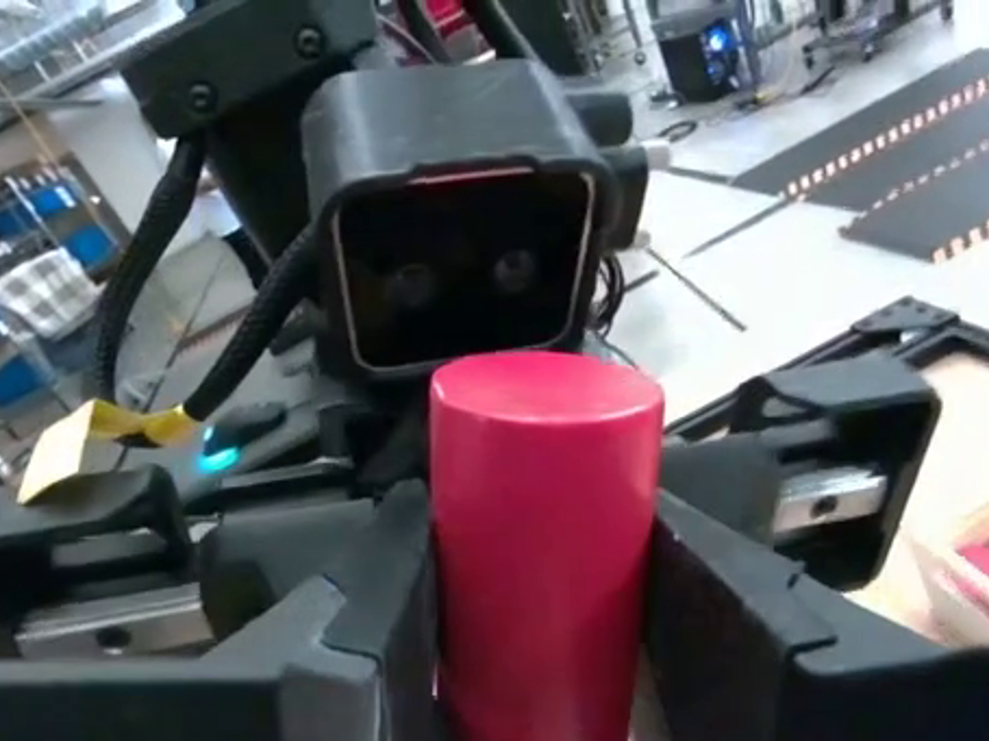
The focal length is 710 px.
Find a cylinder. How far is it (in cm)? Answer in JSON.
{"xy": [544, 416], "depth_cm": 8.0}
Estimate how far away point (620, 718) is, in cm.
9.4
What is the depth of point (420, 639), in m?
0.081
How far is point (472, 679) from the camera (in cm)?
9.0
